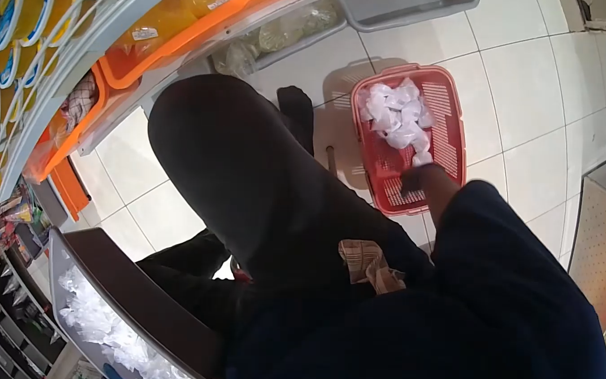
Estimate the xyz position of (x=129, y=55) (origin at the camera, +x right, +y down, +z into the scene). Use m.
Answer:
(-0.248, -0.189, 0.298)

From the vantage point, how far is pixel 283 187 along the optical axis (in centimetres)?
33.0

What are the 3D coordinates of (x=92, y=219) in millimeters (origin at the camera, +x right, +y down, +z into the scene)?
(-1088, 147, 1106)

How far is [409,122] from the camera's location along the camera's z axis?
0.810 meters

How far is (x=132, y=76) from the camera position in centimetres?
28.5

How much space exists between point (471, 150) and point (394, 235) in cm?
67.6

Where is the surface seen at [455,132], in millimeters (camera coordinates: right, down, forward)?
(417, -161, 665)

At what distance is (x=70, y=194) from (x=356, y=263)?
4.429ft

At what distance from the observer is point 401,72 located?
620 mm

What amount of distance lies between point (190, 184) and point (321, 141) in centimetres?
60.2

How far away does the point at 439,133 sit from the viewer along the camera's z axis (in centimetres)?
78.7

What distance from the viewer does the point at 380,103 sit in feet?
2.592

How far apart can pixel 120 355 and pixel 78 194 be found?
992 millimetres

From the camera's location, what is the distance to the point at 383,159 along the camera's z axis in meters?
0.905

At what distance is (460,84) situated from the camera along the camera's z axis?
2.542 ft

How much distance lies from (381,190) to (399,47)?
46.8 centimetres

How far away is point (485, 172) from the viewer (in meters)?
0.884

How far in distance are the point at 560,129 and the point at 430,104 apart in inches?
27.05
